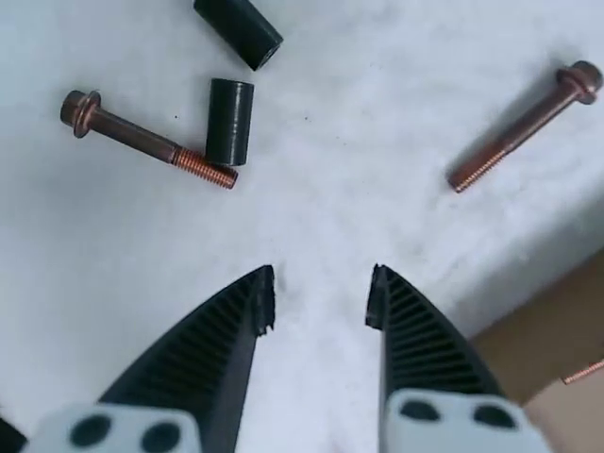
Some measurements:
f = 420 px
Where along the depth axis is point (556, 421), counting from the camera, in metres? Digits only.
0.224
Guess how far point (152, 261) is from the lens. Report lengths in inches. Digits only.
8.0
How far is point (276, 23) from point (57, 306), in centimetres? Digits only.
16.7
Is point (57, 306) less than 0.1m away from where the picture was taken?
no
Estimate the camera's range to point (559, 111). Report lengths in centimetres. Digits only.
18.2
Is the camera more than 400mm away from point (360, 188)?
no
